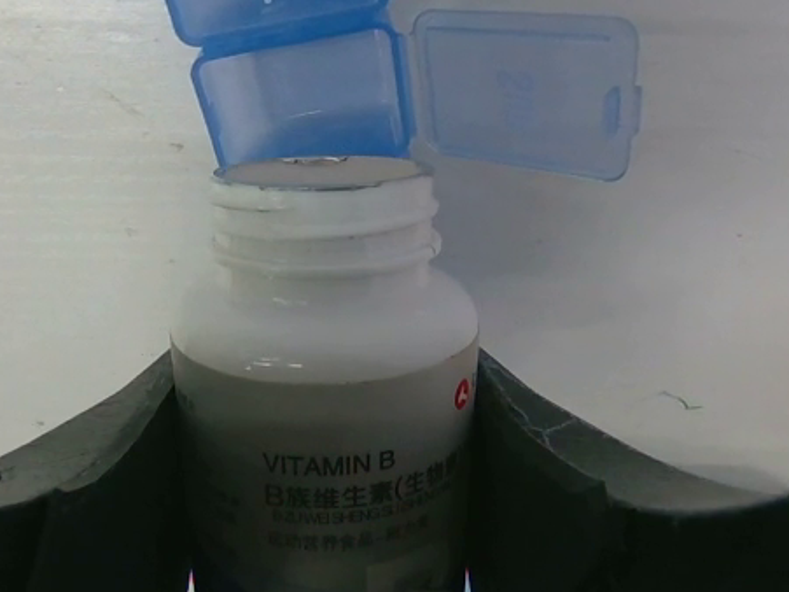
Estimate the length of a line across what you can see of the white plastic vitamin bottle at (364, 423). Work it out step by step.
True span ≈ 4.5 cm
Opposite edges: (182, 423), (469, 423)
Span in the image = 469 − 182 = 287 px
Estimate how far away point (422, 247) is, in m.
0.100
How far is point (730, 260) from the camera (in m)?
0.180
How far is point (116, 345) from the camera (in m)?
0.190
